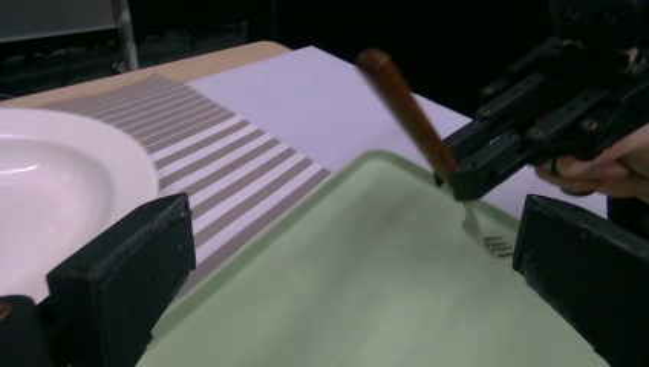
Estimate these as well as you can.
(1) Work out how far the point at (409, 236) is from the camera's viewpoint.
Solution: 29.4 cm
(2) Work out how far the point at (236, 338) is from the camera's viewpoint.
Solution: 20.1 cm
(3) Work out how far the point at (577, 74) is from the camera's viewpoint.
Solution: 18.3 cm
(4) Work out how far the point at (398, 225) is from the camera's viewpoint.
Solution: 30.2 cm
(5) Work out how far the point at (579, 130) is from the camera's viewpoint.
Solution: 16.4 cm
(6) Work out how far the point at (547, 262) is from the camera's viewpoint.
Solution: 7.9 cm
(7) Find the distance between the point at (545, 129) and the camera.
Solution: 16.7 cm
